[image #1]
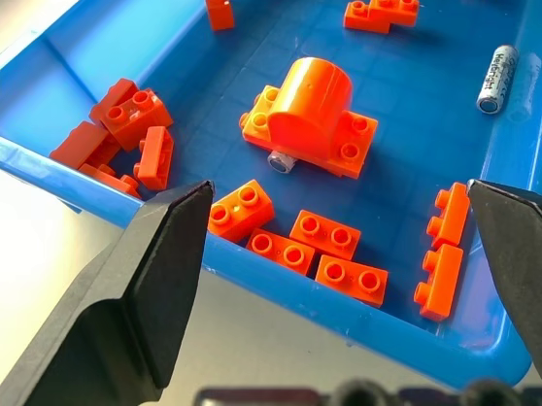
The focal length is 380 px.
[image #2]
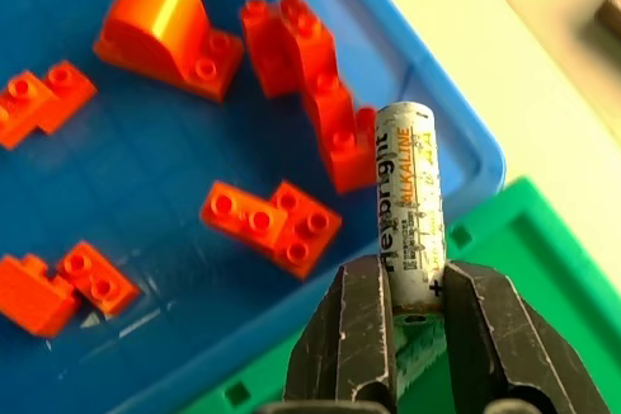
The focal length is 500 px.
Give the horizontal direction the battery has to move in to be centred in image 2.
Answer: left
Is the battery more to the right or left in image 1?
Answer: right
